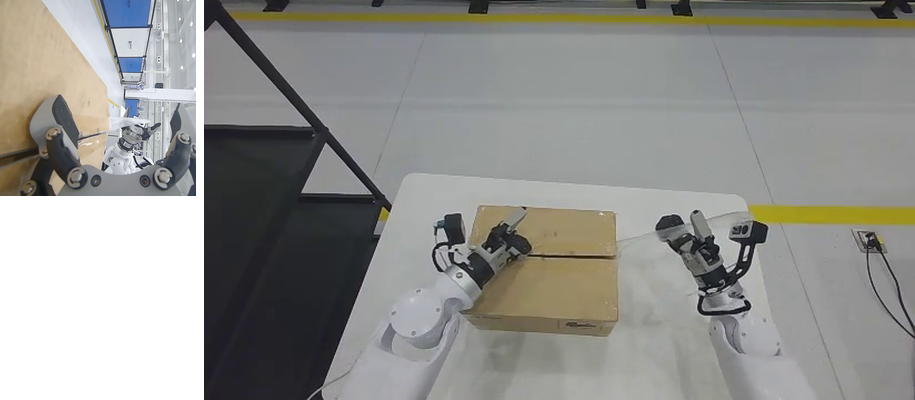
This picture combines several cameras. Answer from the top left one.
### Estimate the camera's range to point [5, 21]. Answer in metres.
The distance from the camera to point [5, 21] is 0.074 m.

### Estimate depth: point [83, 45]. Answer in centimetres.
Point [83, 45] appears at a camera distance of 191.0 cm.

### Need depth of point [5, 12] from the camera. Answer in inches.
The z-distance from the camera to point [5, 12] is 2.9 in.

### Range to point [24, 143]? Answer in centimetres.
From the viewpoint of this photo, point [24, 143] is 9.0 cm away.

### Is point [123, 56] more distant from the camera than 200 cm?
Yes

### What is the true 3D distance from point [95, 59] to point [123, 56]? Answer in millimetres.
As the crow flies, point [95, 59] to point [123, 56] is 1908 mm.

